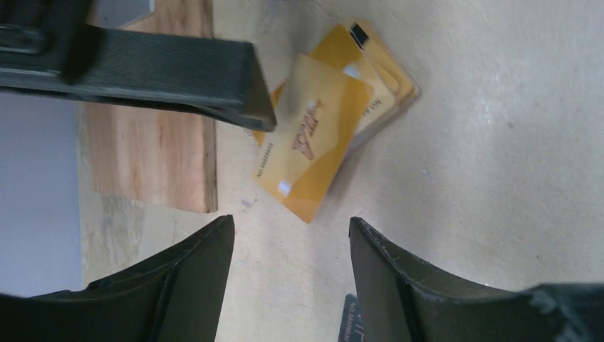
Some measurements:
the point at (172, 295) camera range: 3.1 inches
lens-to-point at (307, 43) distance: 7.8 inches
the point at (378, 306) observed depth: 3.5 inches
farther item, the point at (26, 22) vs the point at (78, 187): the point at (78, 187)
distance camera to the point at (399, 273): 3.2 inches
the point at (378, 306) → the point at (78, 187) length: 18.8 inches
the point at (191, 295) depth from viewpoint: 3.6 inches
